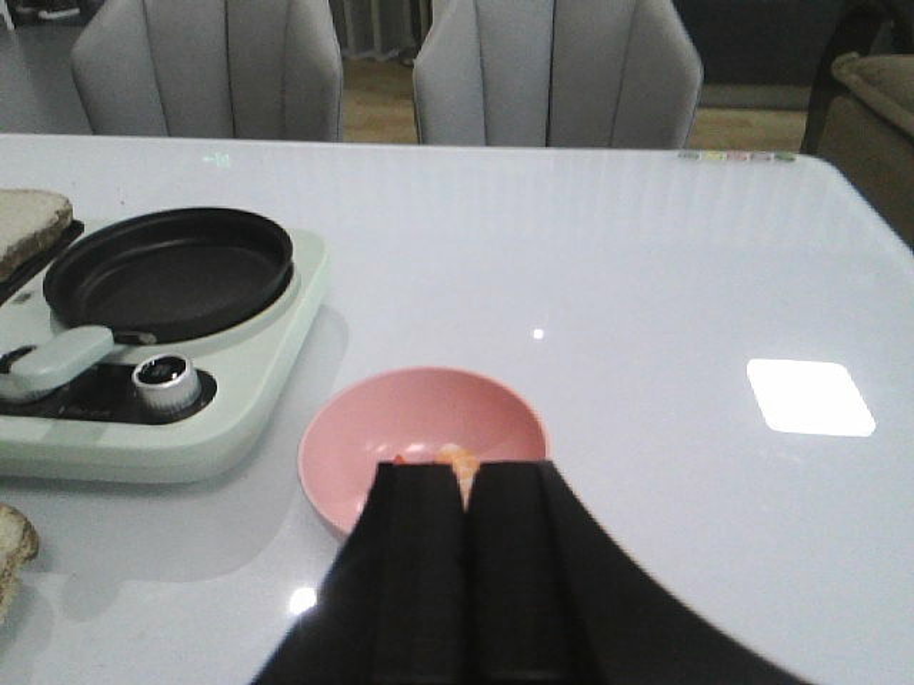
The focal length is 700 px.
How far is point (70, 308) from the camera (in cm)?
46.3
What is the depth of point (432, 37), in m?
1.15
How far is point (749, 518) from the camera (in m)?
0.40
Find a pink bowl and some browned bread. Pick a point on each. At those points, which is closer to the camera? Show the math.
Pink bowl: at (407, 413), depth ≈ 41.6 cm
Browned bread: at (26, 550), depth ≈ 34.5 cm
Compare the depths: 34.5 < 41.6
Closer to the camera: browned bread
